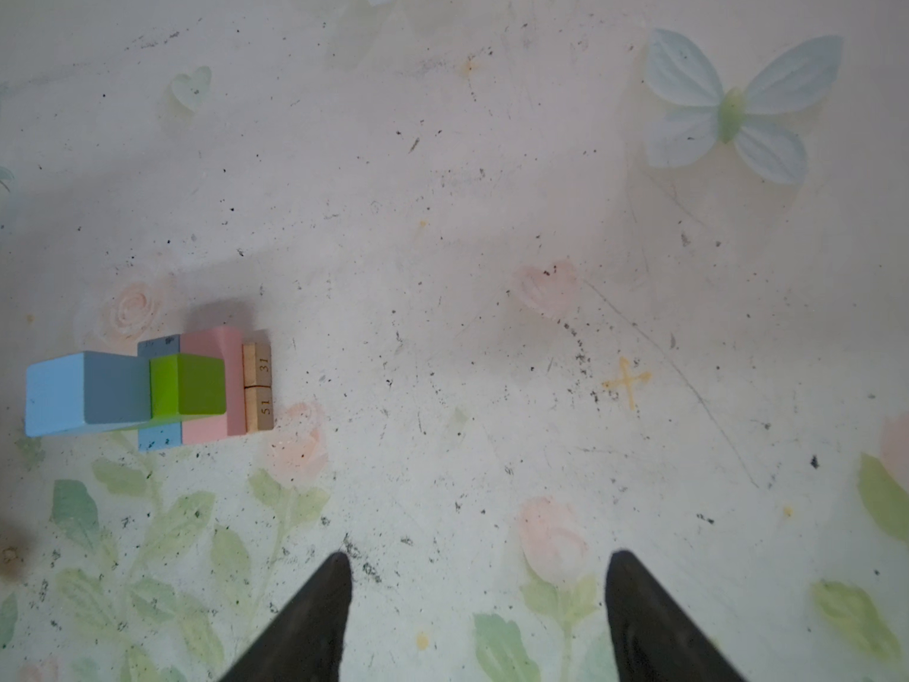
Were the green brick at column 188, row 378 moved across to the gripper's other side, would it appear left of the gripper in the image?
[A] yes [B] no
B
If the pink brick at column 215, row 342 were pushed directly away from the centre of the photo, which way would it move in the image, right or left?
[A] left [B] right
A
Splitting the photo down the middle, which half would be wrong to throw away if the light blue brick at column 156, row 438 is needed, right or left?
[A] left [B] right
A
Say someone nudges the blue cube at column 89, row 391 straight away from the middle of the picture. Would it slide right or left?
[A] left [B] right
A
To back off from the blue cube at column 89, row 391, should the gripper head left or right in the camera's view?
[A] left [B] right
B
